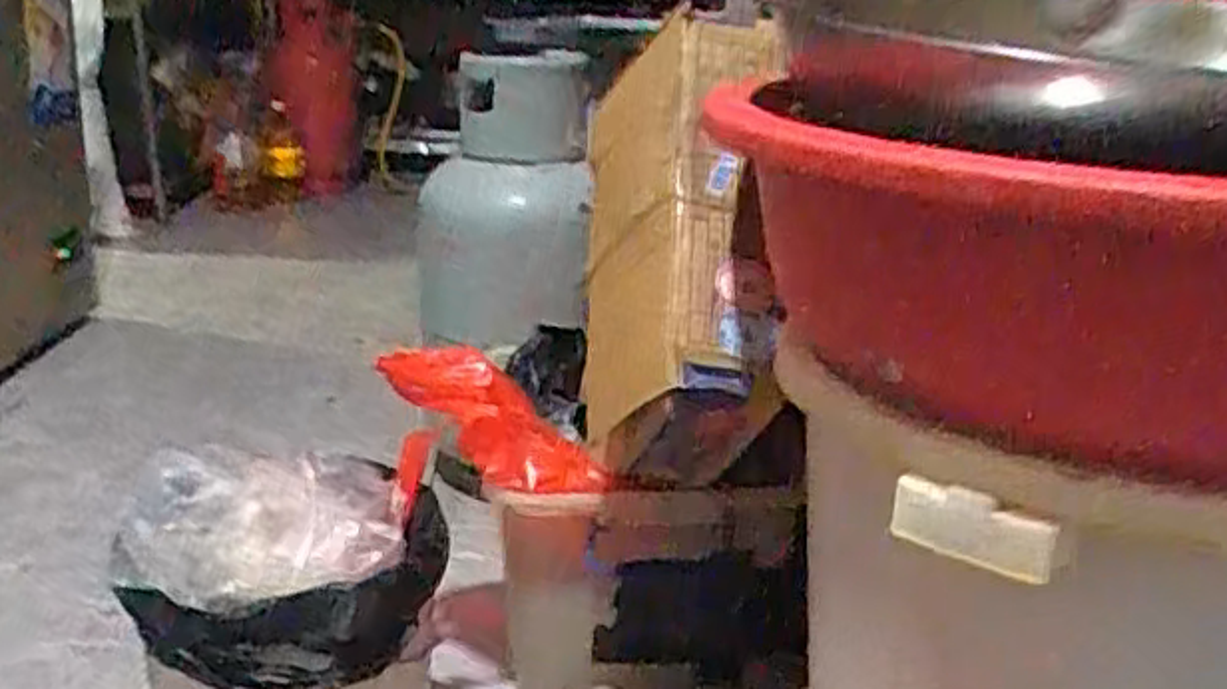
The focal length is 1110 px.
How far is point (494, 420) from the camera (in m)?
1.170
